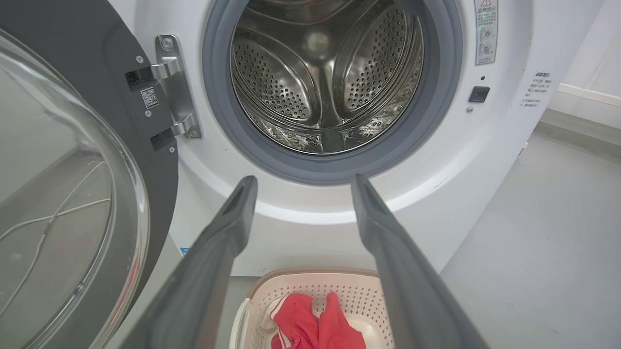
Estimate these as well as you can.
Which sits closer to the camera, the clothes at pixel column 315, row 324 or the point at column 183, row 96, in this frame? the point at column 183, row 96
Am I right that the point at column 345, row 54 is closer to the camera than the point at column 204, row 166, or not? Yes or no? no
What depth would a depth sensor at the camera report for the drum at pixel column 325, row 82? 71.8 cm
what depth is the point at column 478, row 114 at 35.1 cm
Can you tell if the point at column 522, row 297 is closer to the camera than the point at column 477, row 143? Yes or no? no
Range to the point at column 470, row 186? 41.1 cm
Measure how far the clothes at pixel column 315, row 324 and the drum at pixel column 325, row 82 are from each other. 61.6 cm
